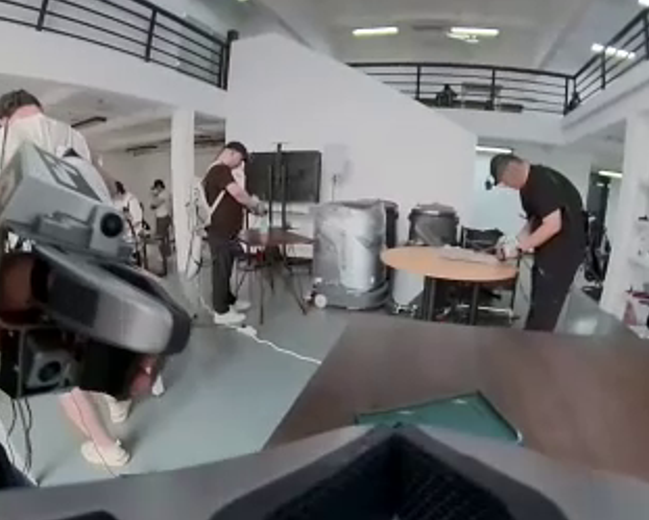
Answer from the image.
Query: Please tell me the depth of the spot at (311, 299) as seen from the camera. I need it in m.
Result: 3.351 metres
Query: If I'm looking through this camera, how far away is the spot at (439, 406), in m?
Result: 0.496 metres
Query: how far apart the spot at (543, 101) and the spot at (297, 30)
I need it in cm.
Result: 543.2 centimetres
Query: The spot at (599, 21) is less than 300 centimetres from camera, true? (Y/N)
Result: N
